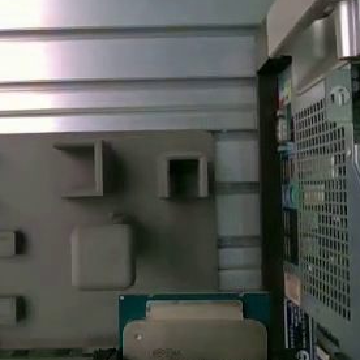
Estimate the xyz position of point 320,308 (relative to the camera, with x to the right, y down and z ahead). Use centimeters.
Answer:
(7.8, 7.1, 29.0)

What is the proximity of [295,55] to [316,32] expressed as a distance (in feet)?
0.153

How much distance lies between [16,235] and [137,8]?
19.0cm

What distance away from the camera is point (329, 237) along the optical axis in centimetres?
27.2

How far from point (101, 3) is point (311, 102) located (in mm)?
184

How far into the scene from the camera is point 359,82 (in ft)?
0.780

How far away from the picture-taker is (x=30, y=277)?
1.224ft

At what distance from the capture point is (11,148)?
375mm

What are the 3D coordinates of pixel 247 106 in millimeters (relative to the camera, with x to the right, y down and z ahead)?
(50, -55, 389)

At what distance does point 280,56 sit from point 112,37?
5.15 inches

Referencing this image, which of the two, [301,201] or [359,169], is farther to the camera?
[301,201]

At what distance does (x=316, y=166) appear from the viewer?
29.3 cm

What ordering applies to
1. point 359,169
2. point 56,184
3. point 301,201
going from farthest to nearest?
point 56,184
point 301,201
point 359,169

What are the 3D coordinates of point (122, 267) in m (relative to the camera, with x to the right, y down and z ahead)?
(-0.027, 0.040, 0.238)

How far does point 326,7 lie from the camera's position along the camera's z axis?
0.239m

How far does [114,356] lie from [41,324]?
0.245m

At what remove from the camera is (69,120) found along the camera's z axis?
15.10 inches

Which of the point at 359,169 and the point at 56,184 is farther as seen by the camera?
the point at 56,184

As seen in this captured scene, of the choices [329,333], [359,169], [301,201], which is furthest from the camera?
[301,201]

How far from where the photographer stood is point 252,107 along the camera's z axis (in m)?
0.389

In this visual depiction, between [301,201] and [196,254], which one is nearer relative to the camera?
[301,201]

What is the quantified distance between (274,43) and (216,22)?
0.087 metres

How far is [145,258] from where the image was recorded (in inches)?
14.85
